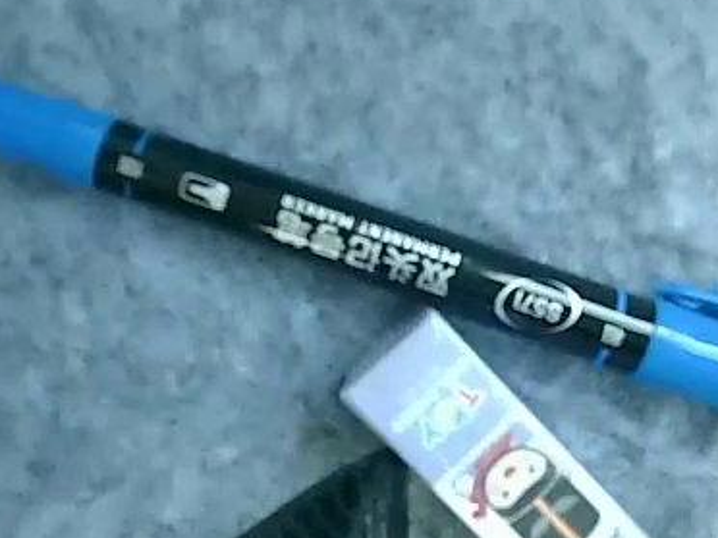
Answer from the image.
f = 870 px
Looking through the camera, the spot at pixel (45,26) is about 12.8 centimeters away.
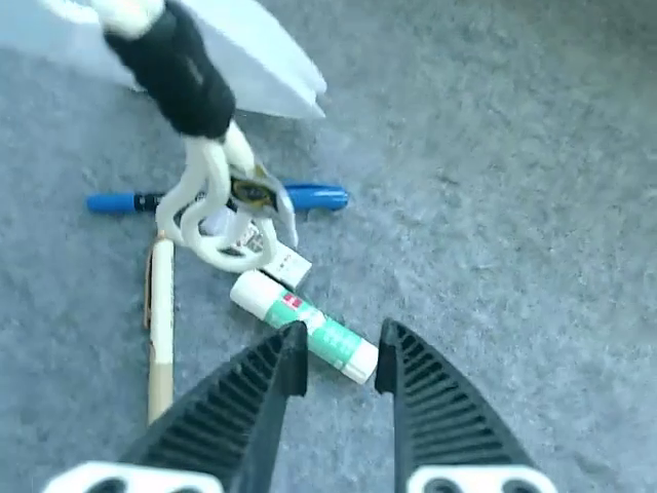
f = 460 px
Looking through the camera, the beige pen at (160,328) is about 23.4 centimeters away.
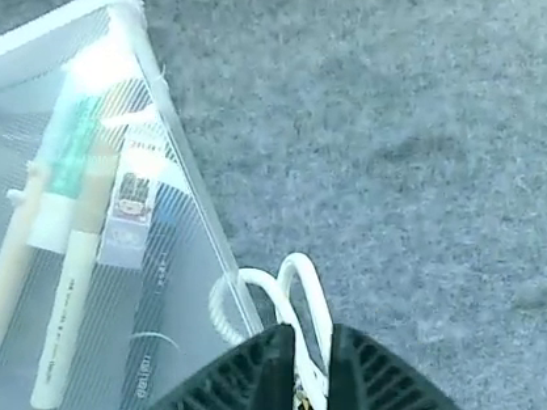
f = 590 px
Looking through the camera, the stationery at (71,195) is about 25.5 centimeters away.
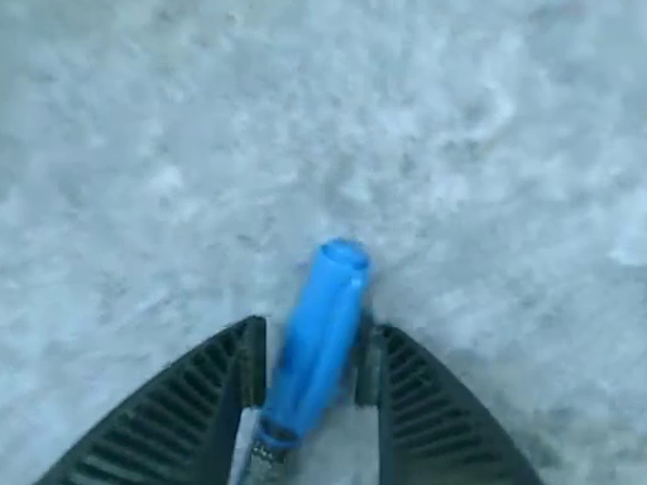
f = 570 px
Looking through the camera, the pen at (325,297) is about 11.3 centimeters away.
